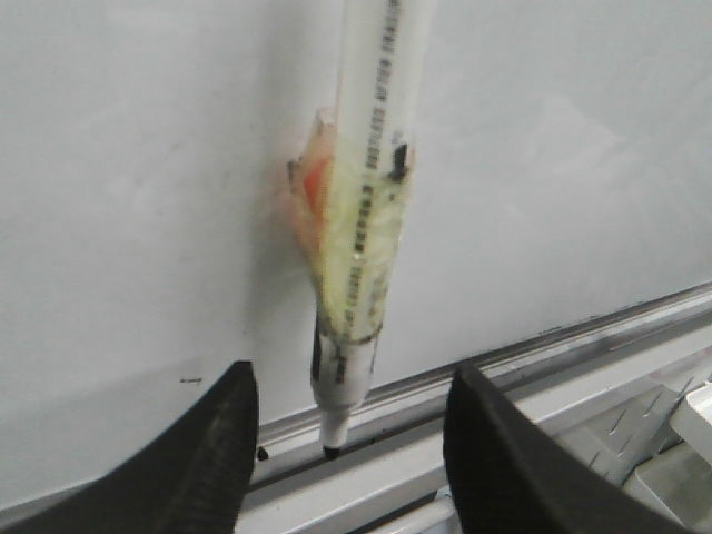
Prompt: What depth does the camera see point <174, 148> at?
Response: 0.090 metres

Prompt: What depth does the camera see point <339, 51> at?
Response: 0.100 metres

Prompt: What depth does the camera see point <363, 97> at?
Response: 0.087 metres

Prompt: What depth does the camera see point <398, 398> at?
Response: 0.167 metres

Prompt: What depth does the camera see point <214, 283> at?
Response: 0.108 metres

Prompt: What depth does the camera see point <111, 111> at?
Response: 0.082 metres

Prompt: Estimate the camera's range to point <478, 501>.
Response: 0.094 metres

